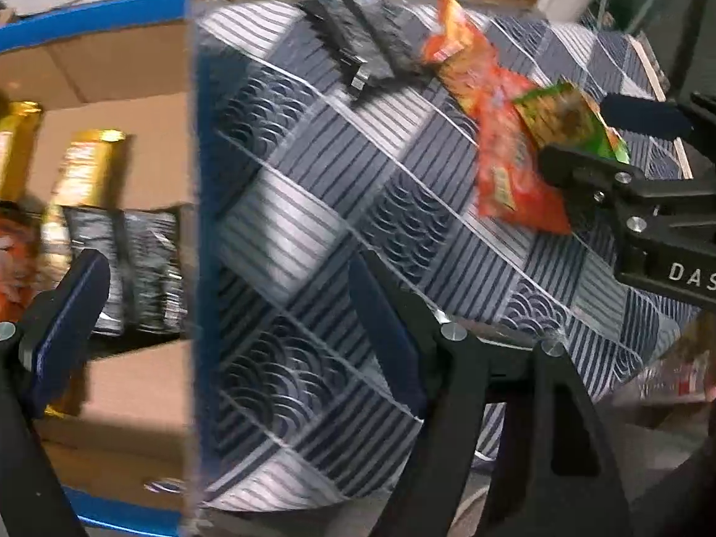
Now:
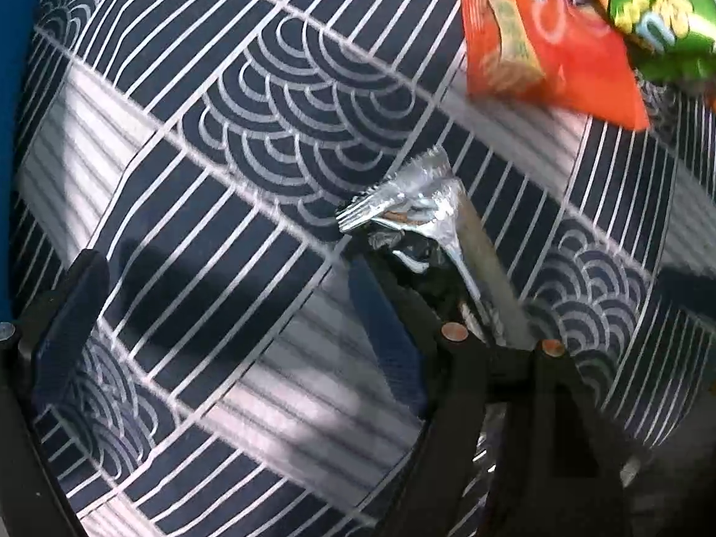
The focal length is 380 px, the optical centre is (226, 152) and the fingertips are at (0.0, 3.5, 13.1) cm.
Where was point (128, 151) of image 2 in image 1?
[331, 236]
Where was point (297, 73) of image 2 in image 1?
[403, 201]
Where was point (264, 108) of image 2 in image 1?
[389, 217]
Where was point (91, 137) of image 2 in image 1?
[295, 224]
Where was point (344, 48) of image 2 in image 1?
[423, 189]
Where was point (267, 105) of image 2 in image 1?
[391, 216]
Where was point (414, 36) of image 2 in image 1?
[454, 183]
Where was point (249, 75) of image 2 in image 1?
[383, 200]
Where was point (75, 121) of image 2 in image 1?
[277, 211]
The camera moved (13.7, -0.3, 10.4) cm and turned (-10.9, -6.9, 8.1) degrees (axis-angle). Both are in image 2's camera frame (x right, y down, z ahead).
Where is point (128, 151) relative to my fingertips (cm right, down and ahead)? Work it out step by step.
Match in image 1: (331, 236)
Lens distortion: small
Without the rotation = (331, 236) rotated by (10.9, 6.9, -8.1) degrees = (386, 145)
Shift in x = 386 - 128 = 258 px
Pixels from centre = 386 - 226 = 160 px
Depth = (focal length · move right - pixels from centre · move ahead) / shift = (380 · 13.7 - 160 · 10.4) / 258 = (5206 - 1664) / 258 = 3542 / 258 = 13.7 cm
Right of the camera = (x - centre x) · depth / focal length = (128 - 226) · 13.7 / 380 = -3.5 cm
Down from the camera = (y - centre y) · depth / focal length = (151 - 152) · 13.7 / 380 = 0.0 cm
From the fingertips = (right, down, depth) - fingertips = (-3.5, 0.0, 13.7) - (0.0, 3.5, 13.1) = (-3.5, -3.5, 0.6) cm
Between the fingers? no
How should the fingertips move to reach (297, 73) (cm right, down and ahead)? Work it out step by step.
Match in image 1: (403, 201)
Lens distortion: too large to triangulate
Depth by eye ≈ 14.0 cm
Right of the camera = (x - centre x) · depth / focal length = (297 - 226) · 14.0 / 380 = 2.6 cm
Down from the camera = (y - centre y) · depth / focal length = (73 - 152) · 14.0 / 380 = -2.9 cm
From the fingertips = (right, down, depth) - fingertips = (2.6, -2.9, 14.0) - (0.0, 3.5, 13.1) = (2.6, -6.4, 0.9) cm
Between the fingers? no
